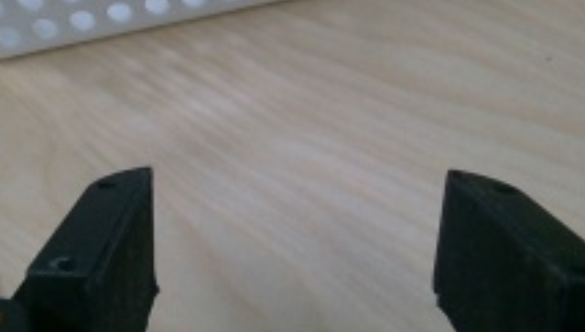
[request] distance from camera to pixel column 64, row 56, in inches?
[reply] approximately 8.9 inches
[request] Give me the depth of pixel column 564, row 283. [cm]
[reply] approximately 7.1 centimeters
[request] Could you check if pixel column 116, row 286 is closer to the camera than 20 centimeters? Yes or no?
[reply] yes
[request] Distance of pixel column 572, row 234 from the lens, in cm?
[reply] approximately 8.1 centimeters
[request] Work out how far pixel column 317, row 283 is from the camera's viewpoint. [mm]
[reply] approximately 182 millimeters
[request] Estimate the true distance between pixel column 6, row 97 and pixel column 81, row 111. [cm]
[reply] approximately 3.0 centimeters
